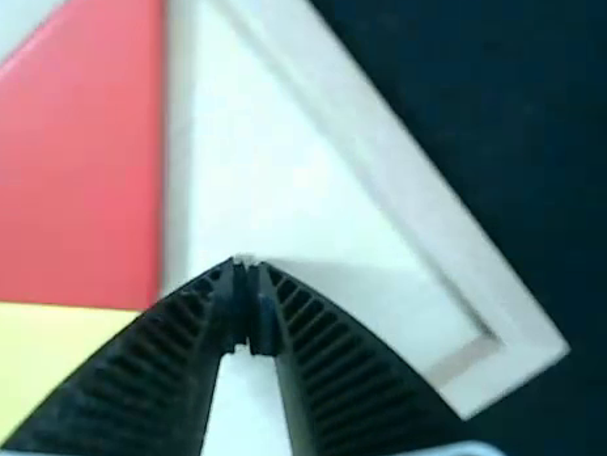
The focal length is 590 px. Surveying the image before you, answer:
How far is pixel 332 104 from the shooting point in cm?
11.6

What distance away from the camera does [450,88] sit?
0.385 feet

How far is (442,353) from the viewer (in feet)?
0.467

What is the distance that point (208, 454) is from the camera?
0.487 feet

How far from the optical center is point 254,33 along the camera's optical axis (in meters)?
0.110

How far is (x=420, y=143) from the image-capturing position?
121mm

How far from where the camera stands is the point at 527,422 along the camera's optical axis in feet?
0.499

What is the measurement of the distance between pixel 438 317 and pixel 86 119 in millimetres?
87

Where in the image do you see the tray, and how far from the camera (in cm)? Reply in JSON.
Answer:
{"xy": [398, 156], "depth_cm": 12.1}

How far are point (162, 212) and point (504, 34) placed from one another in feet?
0.252

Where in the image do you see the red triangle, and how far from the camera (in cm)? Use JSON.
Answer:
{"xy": [46, 169], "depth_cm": 11.4}

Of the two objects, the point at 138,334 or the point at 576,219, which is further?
the point at 576,219

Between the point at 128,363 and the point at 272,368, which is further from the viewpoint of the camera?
the point at 272,368

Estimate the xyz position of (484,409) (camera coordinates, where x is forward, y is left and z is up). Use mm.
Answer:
(149, -44, -44)

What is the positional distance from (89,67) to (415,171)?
0.067 m

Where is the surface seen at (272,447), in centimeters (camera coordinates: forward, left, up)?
(14.9, 0.8, -5.4)

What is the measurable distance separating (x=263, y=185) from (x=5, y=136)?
0.051 metres

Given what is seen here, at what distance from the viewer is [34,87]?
108 mm
